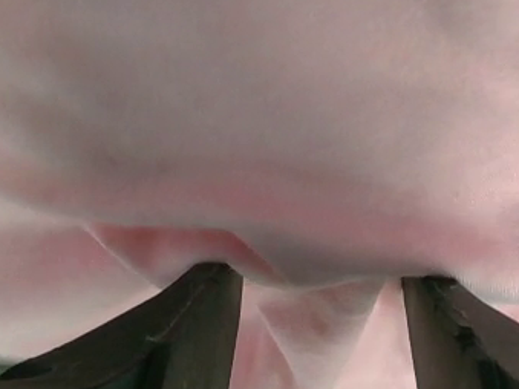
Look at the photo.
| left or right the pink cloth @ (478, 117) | right |
